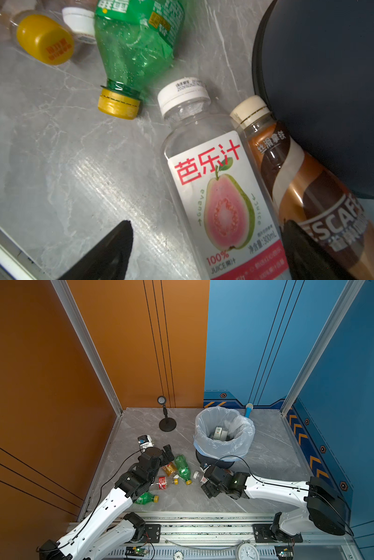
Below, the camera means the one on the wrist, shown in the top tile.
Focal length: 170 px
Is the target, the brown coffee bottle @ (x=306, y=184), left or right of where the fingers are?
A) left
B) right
B)
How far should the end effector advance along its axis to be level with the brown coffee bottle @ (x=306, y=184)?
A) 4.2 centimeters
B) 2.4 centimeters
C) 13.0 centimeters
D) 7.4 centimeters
B)
